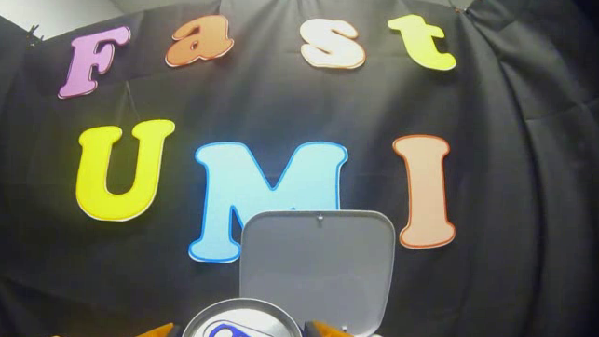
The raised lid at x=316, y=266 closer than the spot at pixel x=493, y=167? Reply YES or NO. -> YES
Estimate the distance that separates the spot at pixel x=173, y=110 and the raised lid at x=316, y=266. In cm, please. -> Measured point to point, the spot at pixel x=173, y=110 and the raised lid at x=316, y=266 are 59.8 cm apart.
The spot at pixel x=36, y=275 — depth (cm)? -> The spot at pixel x=36, y=275 has a depth from the camera of 52.2 cm.
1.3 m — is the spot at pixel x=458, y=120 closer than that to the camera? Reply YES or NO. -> YES
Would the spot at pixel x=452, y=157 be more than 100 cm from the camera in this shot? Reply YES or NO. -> NO
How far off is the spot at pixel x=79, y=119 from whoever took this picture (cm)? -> The z-distance from the camera to the spot at pixel x=79, y=119 is 68.4 cm.
